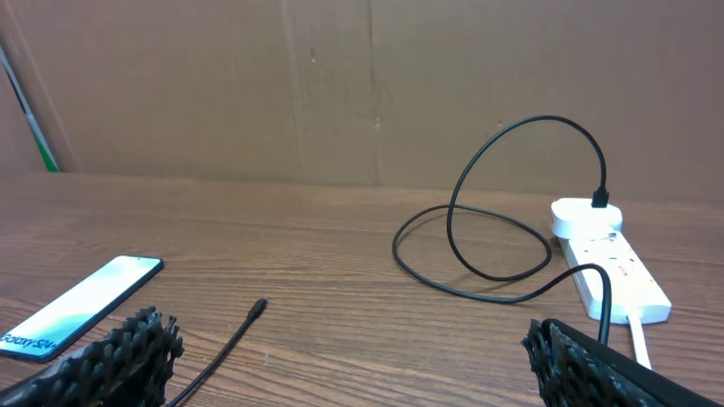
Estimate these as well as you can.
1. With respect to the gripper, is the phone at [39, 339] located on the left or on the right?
I'm going with left.
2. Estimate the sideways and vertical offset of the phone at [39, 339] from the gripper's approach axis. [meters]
It's 0.310 m to the left and 0.196 m down.
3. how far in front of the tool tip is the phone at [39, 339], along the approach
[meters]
The phone at [39, 339]: 0.190 m.
